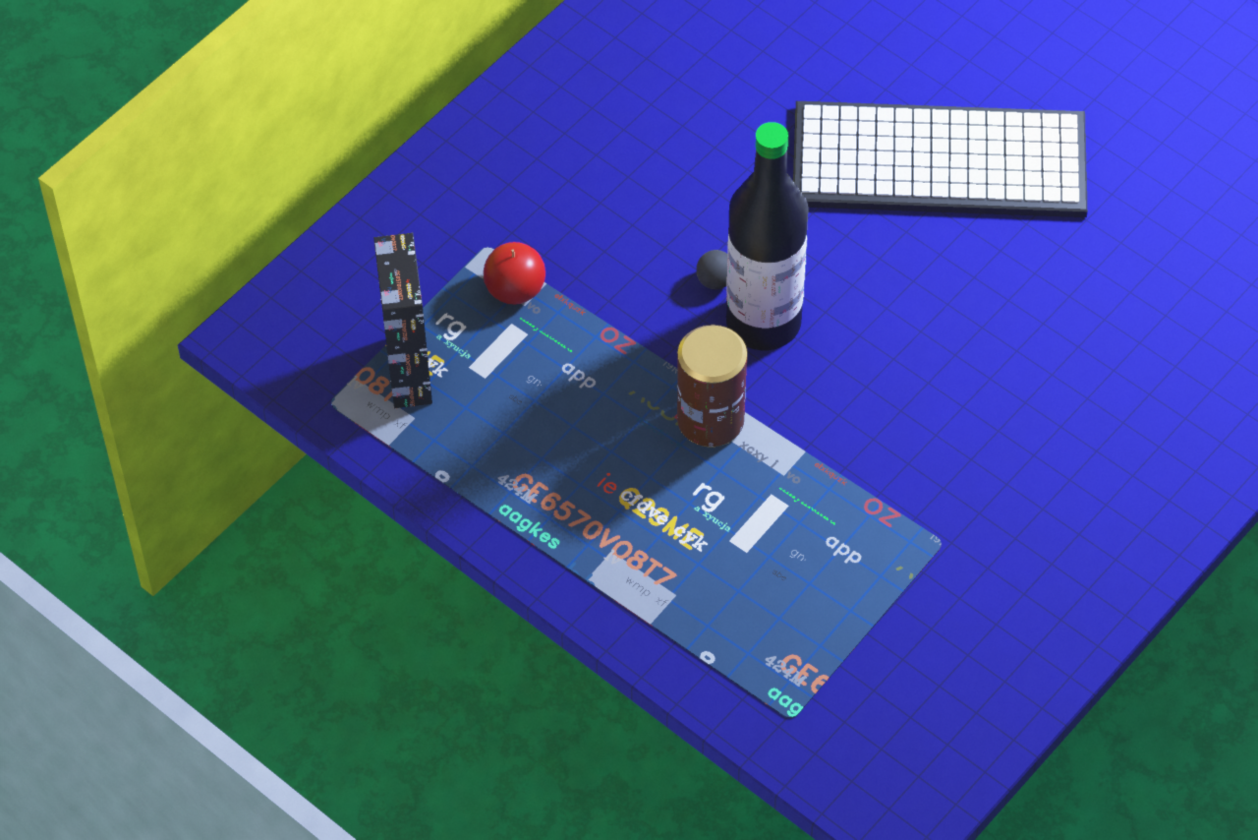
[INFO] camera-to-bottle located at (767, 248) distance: 3.28 metres
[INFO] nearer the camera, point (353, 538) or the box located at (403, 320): the box located at (403, 320)
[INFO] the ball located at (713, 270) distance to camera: 3.44 metres
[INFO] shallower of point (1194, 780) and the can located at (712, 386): the can located at (712, 386)
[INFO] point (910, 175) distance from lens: 3.53 metres
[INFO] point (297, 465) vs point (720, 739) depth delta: 0.93 metres
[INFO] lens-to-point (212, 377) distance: 3.43 metres
